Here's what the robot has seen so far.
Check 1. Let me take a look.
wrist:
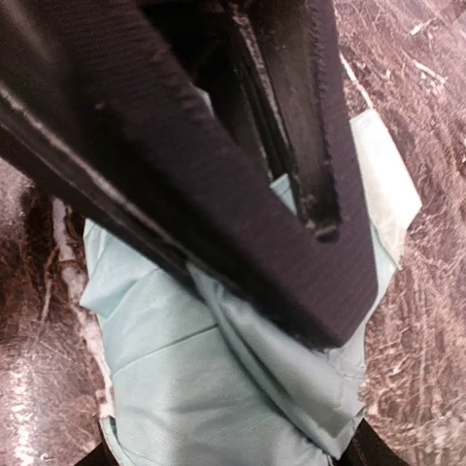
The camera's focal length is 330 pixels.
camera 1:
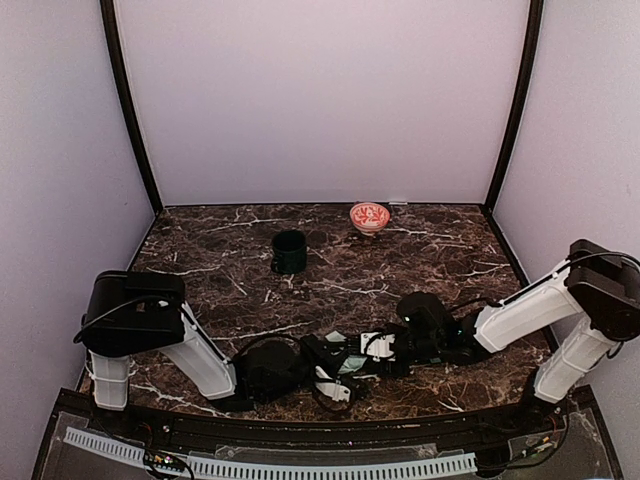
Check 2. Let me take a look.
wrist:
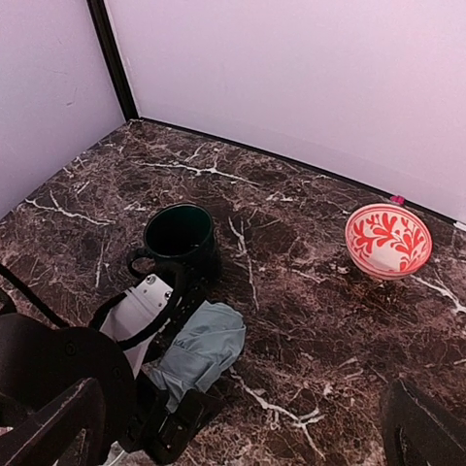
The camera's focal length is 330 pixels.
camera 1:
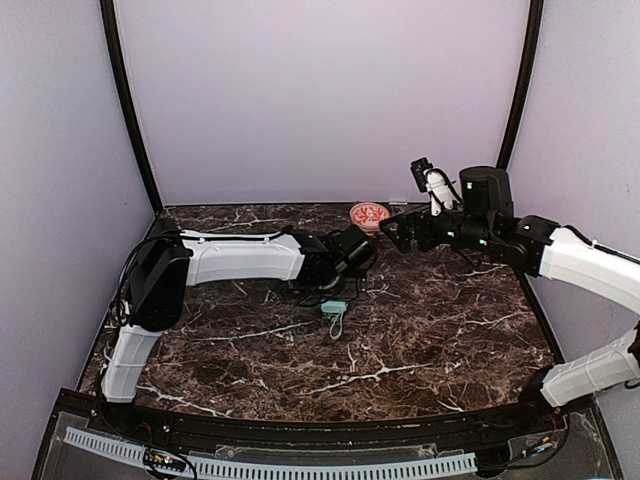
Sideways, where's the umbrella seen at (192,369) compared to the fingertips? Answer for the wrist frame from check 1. My estimate is 0.7 cm left.
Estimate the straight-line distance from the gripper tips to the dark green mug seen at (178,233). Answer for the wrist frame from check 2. Estimated at 36.7 cm.
